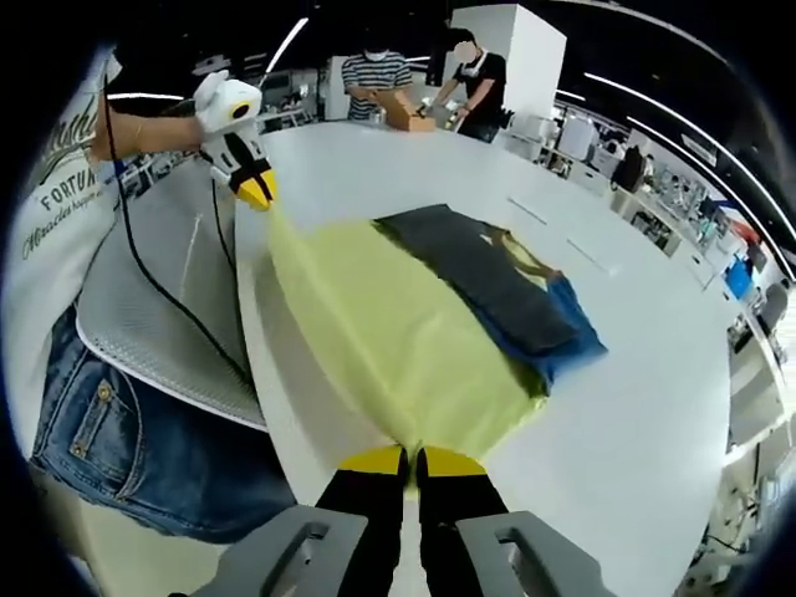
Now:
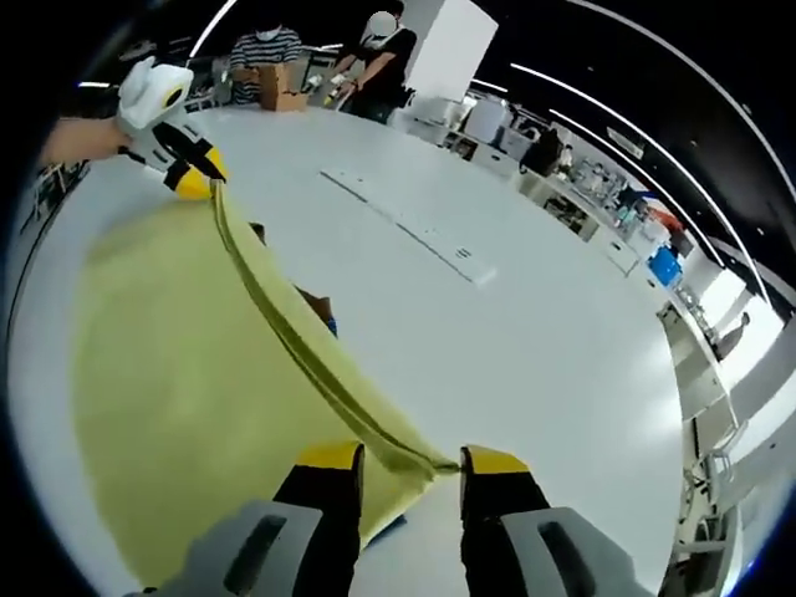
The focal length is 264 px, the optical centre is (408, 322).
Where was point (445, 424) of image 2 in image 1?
[611, 324]
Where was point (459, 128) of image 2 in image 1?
[554, 146]
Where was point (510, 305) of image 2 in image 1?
[625, 286]
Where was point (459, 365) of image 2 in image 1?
[611, 305]
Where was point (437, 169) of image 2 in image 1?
[564, 197]
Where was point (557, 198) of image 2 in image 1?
[645, 211]
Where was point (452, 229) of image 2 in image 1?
[590, 243]
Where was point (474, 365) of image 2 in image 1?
[616, 306]
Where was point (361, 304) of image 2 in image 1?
[569, 275]
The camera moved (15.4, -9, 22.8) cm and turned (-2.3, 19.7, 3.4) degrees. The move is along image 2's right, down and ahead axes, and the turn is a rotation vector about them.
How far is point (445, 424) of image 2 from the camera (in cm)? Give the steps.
In image 1: (611, 324)
Lens distortion: too large to triangulate
Estimated depth ≈ 15.5 cm
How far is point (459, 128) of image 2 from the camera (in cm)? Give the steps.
In image 1: (554, 146)
Lens distortion: too large to triangulate
Estimated depth ≈ 187.6 cm
